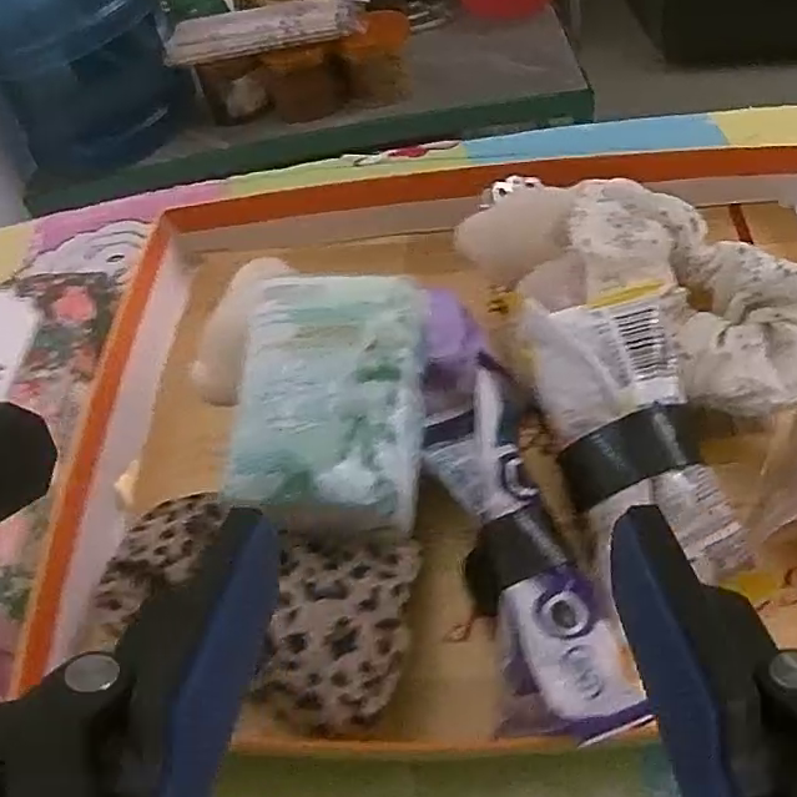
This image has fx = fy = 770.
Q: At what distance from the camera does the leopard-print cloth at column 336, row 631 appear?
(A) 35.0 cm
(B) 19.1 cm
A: B
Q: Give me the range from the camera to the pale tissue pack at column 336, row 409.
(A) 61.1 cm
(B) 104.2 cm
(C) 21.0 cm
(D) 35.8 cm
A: C
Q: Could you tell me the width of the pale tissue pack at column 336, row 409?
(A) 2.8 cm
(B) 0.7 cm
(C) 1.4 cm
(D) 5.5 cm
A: D
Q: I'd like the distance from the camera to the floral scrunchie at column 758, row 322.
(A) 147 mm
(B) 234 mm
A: B
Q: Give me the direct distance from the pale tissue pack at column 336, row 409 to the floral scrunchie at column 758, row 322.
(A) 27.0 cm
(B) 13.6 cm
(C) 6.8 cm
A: B
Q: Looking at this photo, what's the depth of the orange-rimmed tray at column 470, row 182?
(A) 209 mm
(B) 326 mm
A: B
